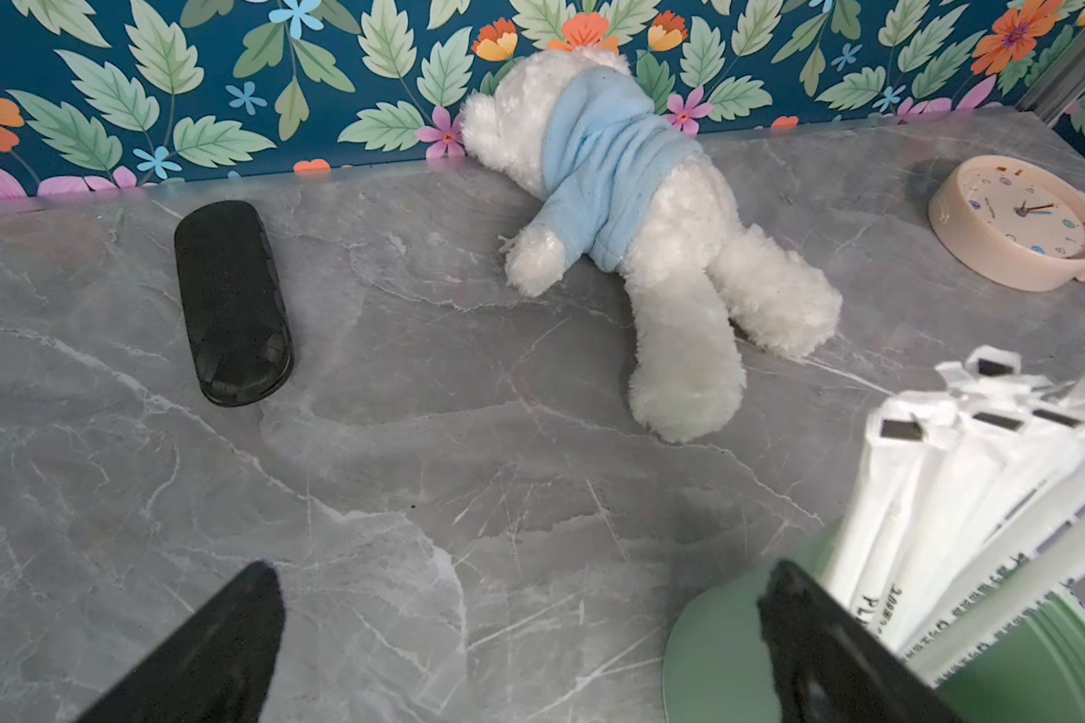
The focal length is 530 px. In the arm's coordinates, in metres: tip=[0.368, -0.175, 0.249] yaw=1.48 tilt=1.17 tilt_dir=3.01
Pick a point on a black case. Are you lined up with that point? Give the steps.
Black case: pixel (232, 301)
Spot straight below the gripper: (492, 701)
Error right in the picture ≈ -0.185 m
Error up in the picture ≈ 0.203 m
Picture right, in the arm's axes = (cos(yaw), sin(yaw)) = (cos(1.48), sin(1.48)) = (0.091, 0.996)
Picture up, in the arm's axes = (-sin(yaw), cos(yaw)) = (-0.996, 0.091)
Move = error right × picture right + error up × picture up = -0.185 × (0.091, 0.996) + 0.203 × (-0.996, 0.091) = (-0.219, -0.166) m
Goal = tip + move = (0.368, -0.175) + (-0.219, -0.166) = (0.149, -0.341) m
Length of the move = √((-0.219)² + (-0.166)²) = 0.275 m
Lined up (within 0.02 m)? 0.275 ≥ 0.02, so no
